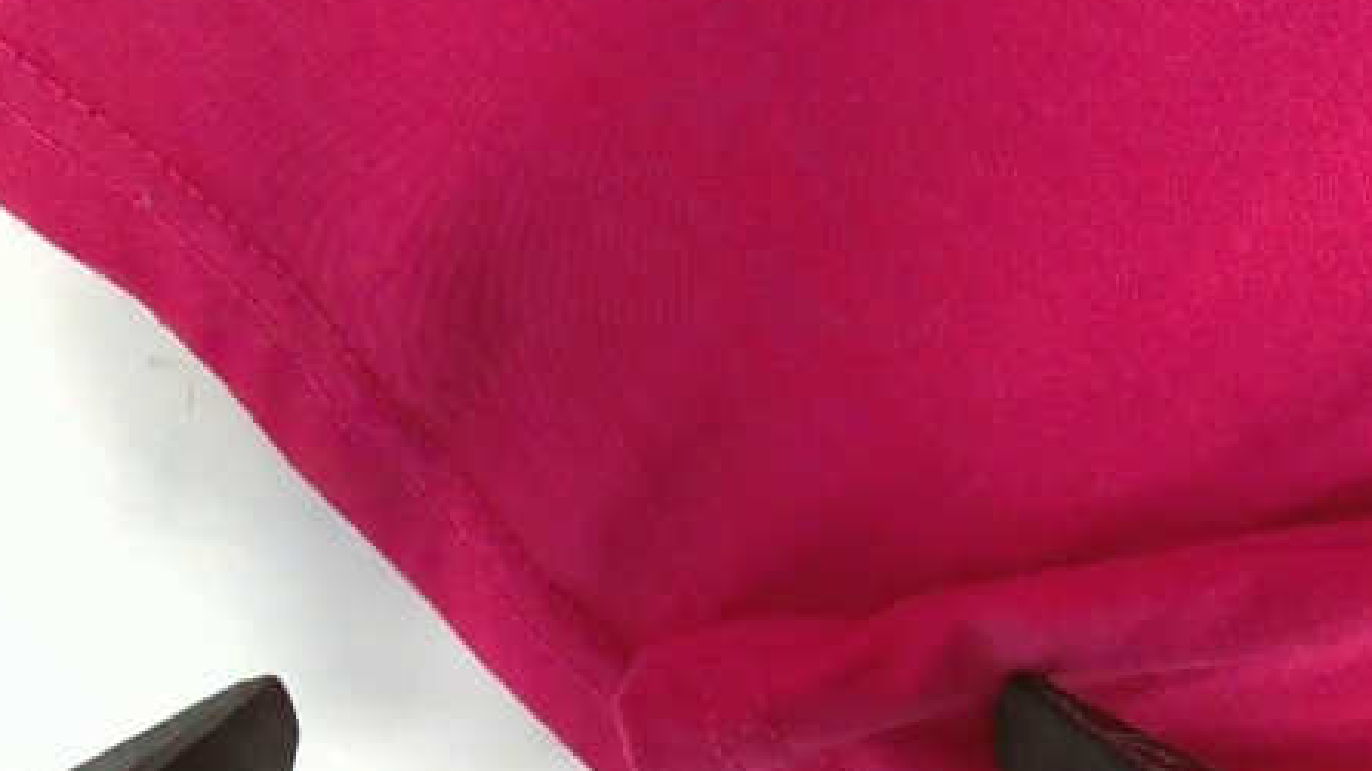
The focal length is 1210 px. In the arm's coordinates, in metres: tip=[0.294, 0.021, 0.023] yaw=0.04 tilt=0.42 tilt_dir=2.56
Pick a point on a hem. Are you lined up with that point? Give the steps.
Hem: pixel (772, 686)
Going straight down, the gripper lands at: (642, 704)
Error right in the picture ≈ 0.016 m
Error up in the picture ≈ 0.007 m
Picture right, in the arm's axes = (cos(yaw), sin(yaw)) = (cos(0.04), sin(0.04)) = (0.999, 0.040)
Picture up, in the arm's axes = (-sin(yaw), cos(yaw)) = (-0.040, 0.999)
Move = error right · picture right + error up · picture up = 0.016 · (0.999, 0.040) + 0.007 · (-0.040, 0.999) = (0.016, 0.008) m
Goal = tip + move = (0.294, 0.021) + (0.016, 0.008) = (0.310, 0.029) m
Length of the move = √(0.016² + 0.008²) = 0.018 m
Lined up (within 0.02 m)? 0.018 < 0.02, so yes
